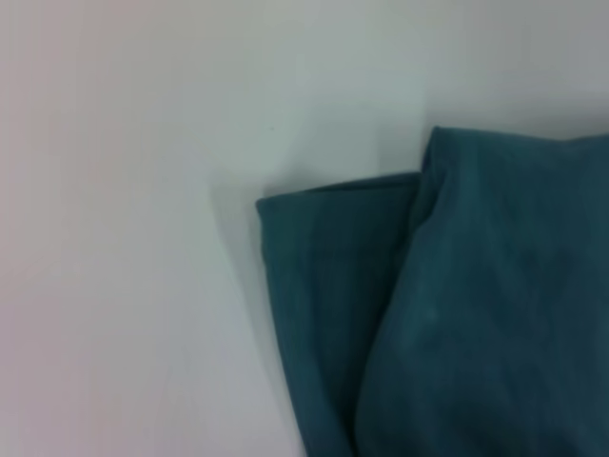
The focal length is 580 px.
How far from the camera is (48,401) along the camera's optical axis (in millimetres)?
175

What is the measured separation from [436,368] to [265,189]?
0.270ft

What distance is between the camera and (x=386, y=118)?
0.213 meters

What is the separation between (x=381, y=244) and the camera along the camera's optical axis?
198 millimetres

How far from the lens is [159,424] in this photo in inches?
7.11

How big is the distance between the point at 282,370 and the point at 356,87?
4.12 inches

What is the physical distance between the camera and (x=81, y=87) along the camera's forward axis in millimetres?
191

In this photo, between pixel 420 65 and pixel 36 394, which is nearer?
pixel 36 394

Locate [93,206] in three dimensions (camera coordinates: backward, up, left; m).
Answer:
(-0.186, 0.008, 0.065)

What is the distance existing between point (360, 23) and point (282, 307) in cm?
11.0

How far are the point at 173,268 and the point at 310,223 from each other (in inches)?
1.85

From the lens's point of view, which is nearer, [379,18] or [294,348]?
[294,348]

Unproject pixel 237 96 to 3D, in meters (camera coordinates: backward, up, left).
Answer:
(-0.202, 0.047, 0.021)

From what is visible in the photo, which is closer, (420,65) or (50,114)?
(50,114)

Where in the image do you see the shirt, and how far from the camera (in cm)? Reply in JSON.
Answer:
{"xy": [476, 315], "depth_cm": 19.7}

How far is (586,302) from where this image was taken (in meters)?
0.208

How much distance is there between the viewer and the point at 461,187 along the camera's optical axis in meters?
0.187

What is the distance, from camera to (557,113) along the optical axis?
23.1 cm
